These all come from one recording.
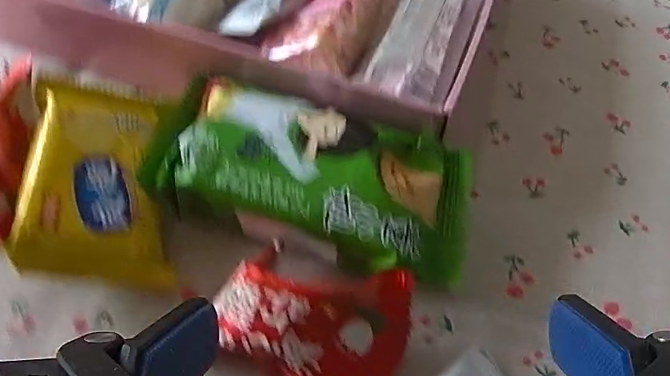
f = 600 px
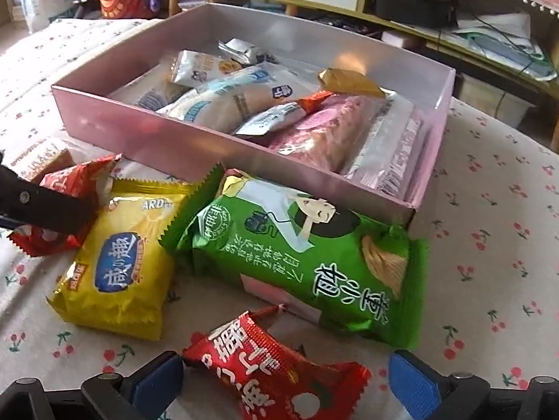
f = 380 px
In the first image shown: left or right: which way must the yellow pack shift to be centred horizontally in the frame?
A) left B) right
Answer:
B)
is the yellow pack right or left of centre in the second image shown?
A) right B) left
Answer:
B)
